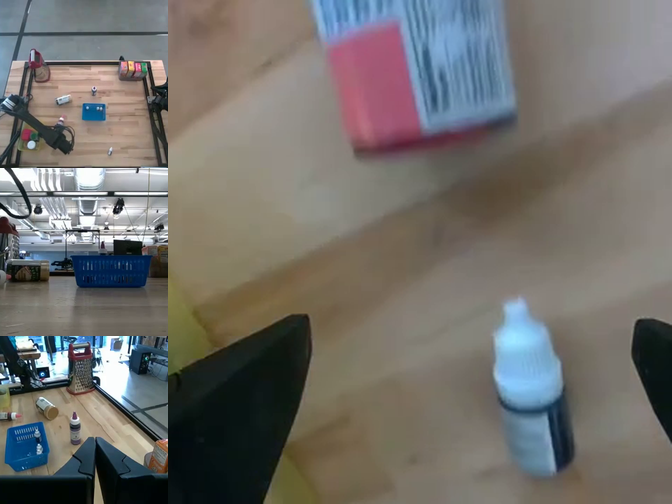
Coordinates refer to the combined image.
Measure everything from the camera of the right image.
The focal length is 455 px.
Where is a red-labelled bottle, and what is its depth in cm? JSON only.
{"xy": [417, 63], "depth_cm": 7.5}
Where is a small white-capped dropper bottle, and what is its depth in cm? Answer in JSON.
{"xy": [529, 397], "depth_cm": 11.7}
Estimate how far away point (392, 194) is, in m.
0.121
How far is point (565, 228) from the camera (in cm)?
11.7
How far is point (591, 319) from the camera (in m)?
0.126
